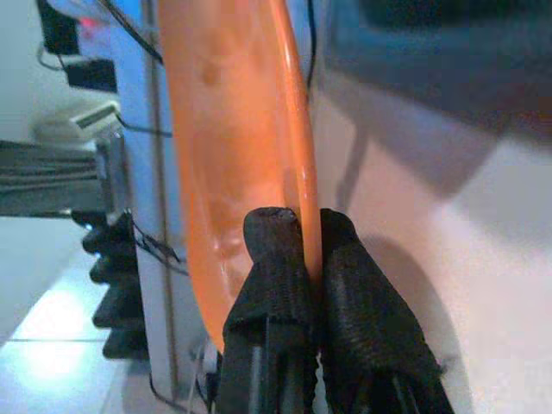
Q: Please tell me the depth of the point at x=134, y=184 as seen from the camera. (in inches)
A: It's 18.6 in away.
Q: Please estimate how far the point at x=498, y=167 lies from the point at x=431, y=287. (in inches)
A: The distance is about 2.4 in.
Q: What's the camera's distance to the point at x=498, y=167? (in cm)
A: Looks like 10.9 cm.
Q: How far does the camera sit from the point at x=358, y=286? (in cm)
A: The depth is 6.5 cm.
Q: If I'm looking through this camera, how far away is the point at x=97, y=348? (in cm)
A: Somewhere near 82.0 cm.
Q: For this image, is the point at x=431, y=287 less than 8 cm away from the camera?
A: no
